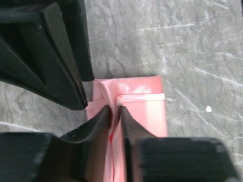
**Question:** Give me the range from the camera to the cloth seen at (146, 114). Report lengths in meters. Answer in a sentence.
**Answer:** From the viewpoint of this photo, the cloth seen at (146, 114) is 0.164 meters away.

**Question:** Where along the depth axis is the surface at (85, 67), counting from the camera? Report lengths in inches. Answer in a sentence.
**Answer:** The surface at (85, 67) has a depth from the camera of 5.7 inches.

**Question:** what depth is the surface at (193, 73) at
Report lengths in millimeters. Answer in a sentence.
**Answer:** The distance between the lens and the surface at (193, 73) is 196 millimeters.

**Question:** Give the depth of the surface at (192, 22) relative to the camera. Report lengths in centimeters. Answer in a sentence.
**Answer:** Looking through the camera, the surface at (192, 22) is about 19.9 centimeters away.

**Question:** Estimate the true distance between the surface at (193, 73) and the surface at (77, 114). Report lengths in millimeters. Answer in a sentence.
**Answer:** Going straight from the surface at (193, 73) to the surface at (77, 114) covers 157 millimeters.

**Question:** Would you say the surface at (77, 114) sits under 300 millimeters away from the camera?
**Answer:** yes

